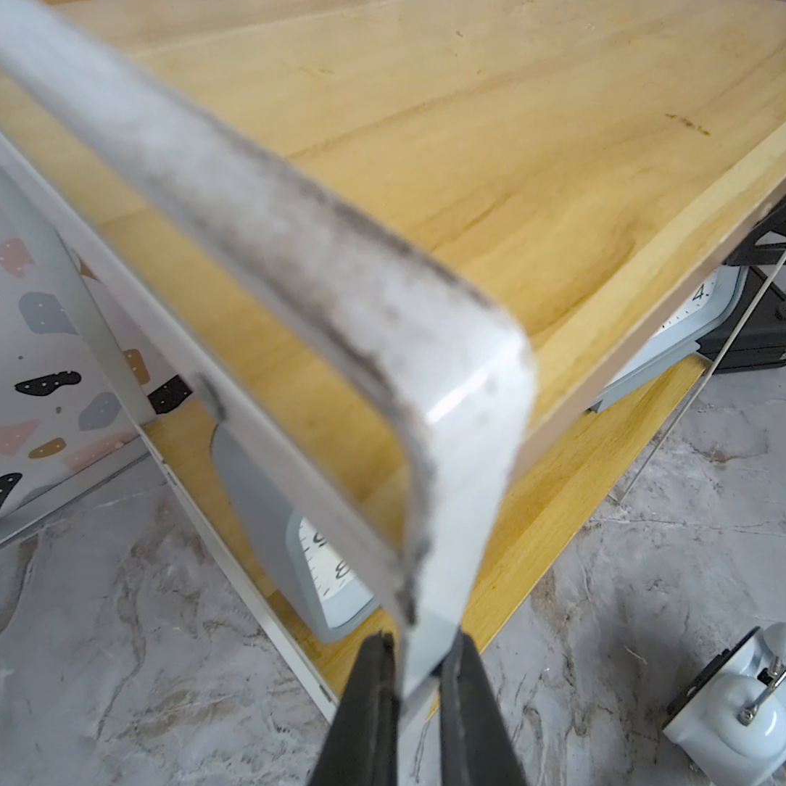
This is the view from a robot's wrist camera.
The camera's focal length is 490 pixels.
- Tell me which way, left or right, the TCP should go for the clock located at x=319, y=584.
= left
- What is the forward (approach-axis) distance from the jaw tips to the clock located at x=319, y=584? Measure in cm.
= 5.8
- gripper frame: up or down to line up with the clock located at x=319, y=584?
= down
